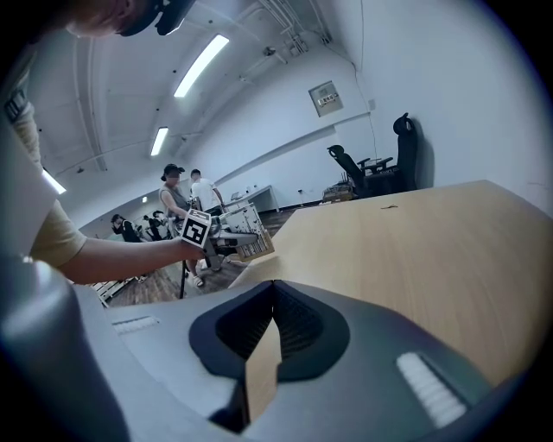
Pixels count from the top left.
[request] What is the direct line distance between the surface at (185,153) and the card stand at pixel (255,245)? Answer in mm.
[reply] 5289 millimeters.
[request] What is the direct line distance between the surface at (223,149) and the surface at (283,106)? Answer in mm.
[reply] 1910 millimeters.
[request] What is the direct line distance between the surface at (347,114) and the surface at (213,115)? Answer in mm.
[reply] 3036 millimeters.
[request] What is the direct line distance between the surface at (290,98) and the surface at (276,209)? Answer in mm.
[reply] 2432 millimeters.
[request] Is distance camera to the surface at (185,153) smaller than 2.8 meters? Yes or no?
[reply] No.
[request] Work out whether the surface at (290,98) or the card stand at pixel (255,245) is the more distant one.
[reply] The surface at (290,98).
